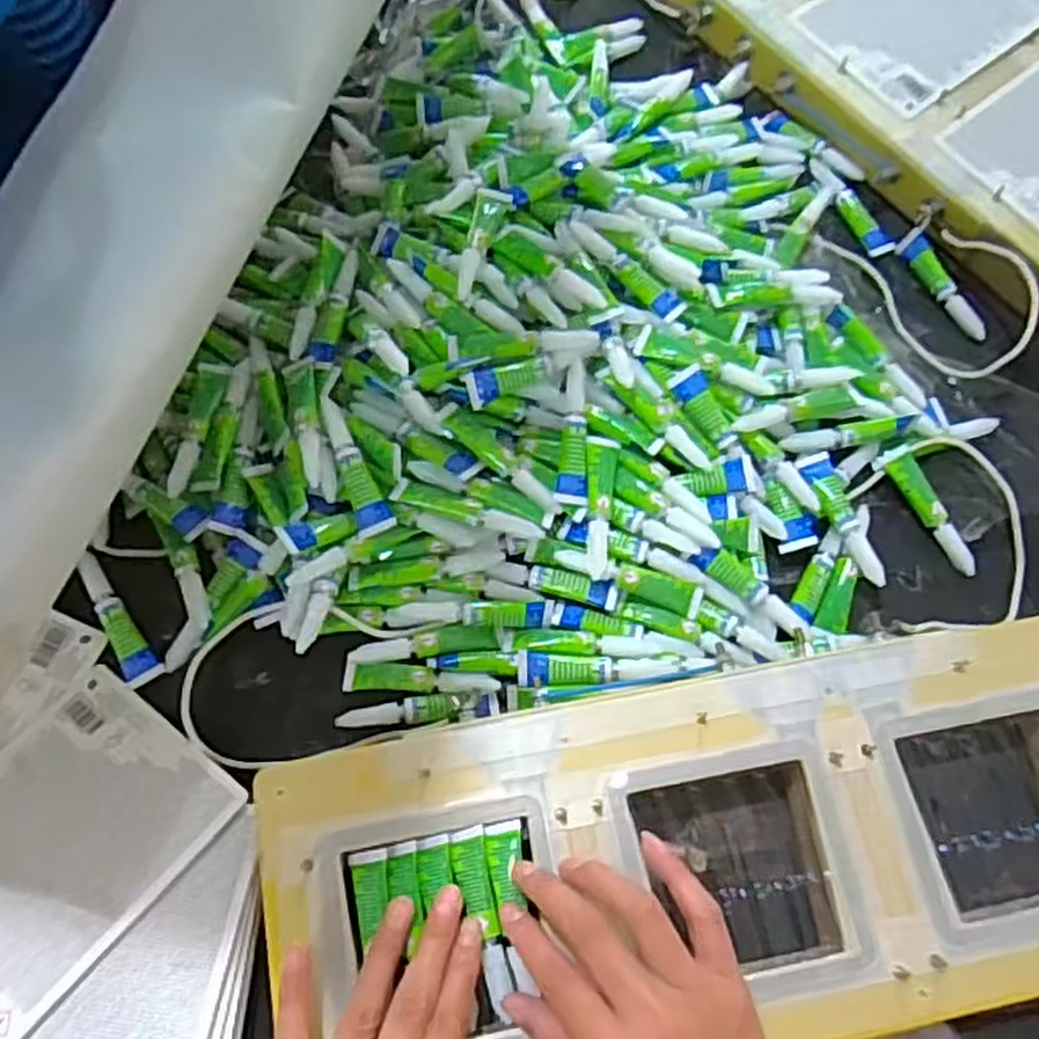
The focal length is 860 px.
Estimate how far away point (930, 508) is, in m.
0.49
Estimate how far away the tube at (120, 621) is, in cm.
45.0
